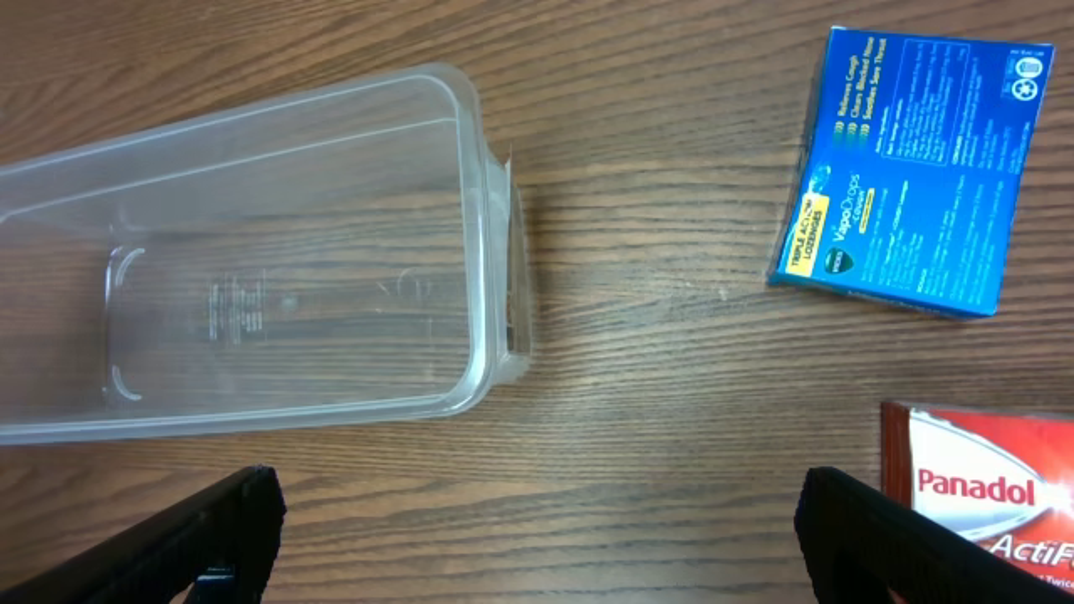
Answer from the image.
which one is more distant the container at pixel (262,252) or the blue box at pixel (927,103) The container is further.
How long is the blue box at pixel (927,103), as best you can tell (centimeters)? Looks like 11.3 cm.
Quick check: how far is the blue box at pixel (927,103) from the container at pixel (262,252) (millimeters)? Close to 356 mm.
